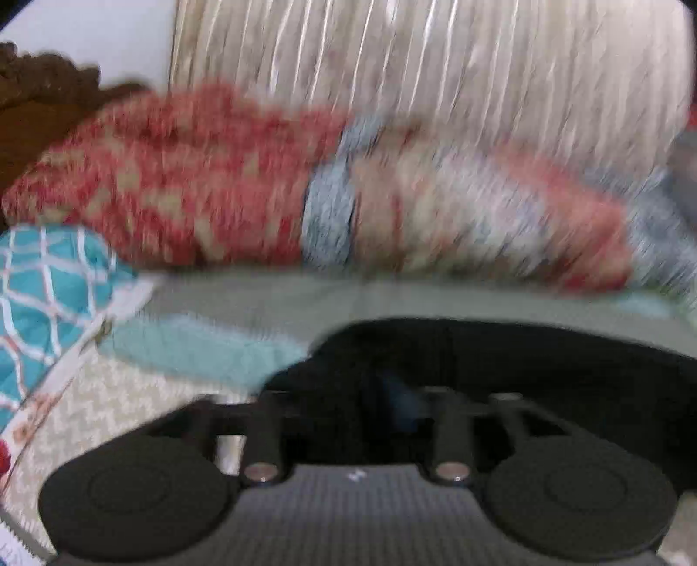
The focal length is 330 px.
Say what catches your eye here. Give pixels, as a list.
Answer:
- wooden headboard (34, 100)
- teal pillow (39, 278)
- black pants (544, 370)

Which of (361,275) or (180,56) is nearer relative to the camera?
(361,275)

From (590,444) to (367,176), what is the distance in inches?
22.15

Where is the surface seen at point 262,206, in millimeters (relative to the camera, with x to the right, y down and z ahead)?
(-149, -146, 487)

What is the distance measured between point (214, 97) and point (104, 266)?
58.1 cm

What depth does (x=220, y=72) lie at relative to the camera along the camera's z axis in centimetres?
88.2

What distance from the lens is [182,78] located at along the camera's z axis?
0.877m

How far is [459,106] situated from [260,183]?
791 millimetres

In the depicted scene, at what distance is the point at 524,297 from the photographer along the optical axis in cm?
48.2

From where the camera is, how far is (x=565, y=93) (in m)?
0.816

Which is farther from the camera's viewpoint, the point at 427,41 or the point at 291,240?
the point at 427,41

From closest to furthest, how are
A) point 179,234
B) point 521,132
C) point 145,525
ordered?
1. point 145,525
2. point 179,234
3. point 521,132

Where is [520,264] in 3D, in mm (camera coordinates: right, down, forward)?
(278, -55, 495)

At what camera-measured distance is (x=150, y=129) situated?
0.572 meters

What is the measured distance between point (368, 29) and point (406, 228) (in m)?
0.832

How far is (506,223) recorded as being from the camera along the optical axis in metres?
0.473

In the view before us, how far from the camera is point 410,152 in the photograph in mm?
660

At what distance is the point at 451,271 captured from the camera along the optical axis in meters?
0.510
